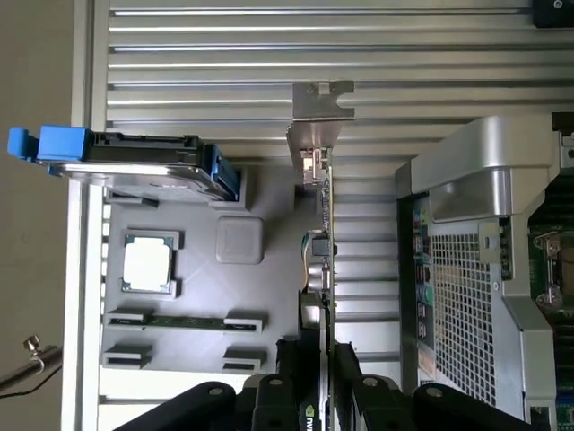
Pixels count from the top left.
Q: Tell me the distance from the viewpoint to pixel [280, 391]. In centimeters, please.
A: 10.2 cm.
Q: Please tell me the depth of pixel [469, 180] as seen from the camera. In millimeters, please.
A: Depth: 228 mm.
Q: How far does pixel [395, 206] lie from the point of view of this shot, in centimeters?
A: The camera is 36.0 cm from pixel [395, 206].
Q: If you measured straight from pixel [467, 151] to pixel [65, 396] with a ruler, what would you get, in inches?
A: 16.3 in or so.
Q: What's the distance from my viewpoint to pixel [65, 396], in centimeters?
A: Pixel [65, 396] sits about 34.6 cm away.
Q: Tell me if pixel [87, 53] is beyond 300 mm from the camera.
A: Yes
